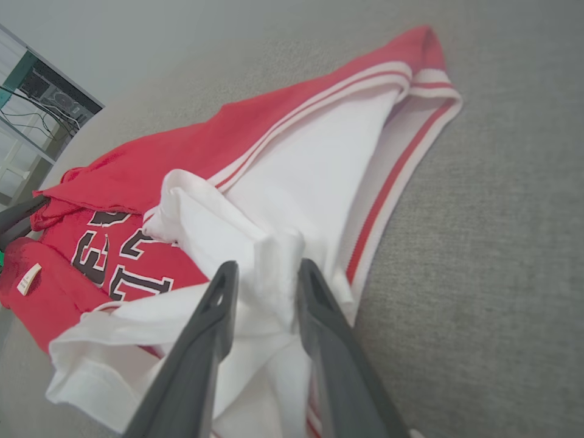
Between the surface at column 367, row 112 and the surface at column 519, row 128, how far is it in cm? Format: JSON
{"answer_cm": 5.7}

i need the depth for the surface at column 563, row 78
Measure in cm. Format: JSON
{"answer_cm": 12.4}

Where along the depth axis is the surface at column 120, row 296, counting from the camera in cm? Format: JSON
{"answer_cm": 20.1}

